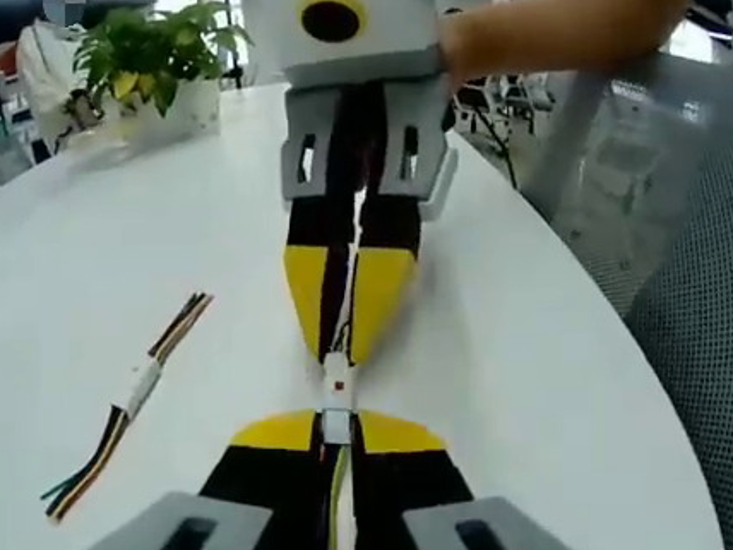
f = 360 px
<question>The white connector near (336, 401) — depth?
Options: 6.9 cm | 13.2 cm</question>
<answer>13.2 cm</answer>
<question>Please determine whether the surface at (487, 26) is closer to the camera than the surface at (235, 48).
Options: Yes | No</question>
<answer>Yes</answer>
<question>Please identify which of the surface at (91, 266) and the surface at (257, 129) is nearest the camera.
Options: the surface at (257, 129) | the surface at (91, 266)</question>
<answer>the surface at (91, 266)</answer>
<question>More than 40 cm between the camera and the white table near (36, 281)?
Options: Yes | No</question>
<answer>No</answer>
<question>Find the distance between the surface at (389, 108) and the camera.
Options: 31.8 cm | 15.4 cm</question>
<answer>15.4 cm</answer>
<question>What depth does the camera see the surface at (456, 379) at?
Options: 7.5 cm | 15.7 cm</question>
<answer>15.7 cm</answer>
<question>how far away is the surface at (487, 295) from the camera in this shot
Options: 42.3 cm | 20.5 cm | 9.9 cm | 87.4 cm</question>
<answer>20.5 cm</answer>
